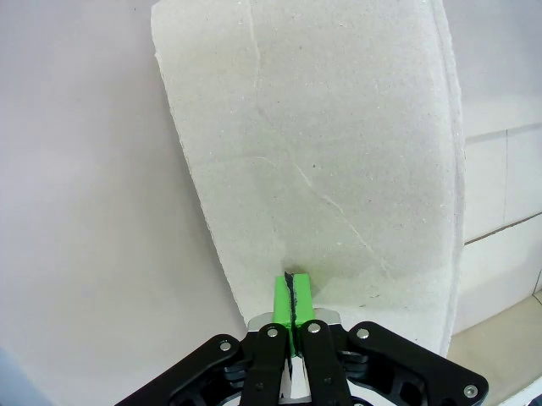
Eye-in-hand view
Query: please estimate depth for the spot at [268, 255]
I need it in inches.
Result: 6.1 in
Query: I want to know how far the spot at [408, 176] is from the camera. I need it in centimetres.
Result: 12.5 cm
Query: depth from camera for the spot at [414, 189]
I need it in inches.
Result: 5.0 in
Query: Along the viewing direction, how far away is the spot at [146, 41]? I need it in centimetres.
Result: 16.2 cm
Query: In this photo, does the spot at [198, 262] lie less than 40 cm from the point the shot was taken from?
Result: Yes
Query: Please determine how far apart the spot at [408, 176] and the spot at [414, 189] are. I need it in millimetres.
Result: 7 mm
